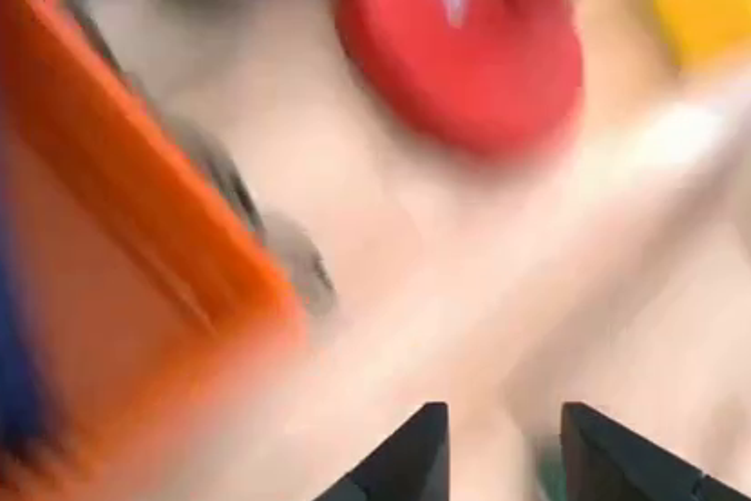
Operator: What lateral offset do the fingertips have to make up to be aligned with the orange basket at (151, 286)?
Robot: Left 4.6 inches.
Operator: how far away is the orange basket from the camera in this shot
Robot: 7.9 inches.
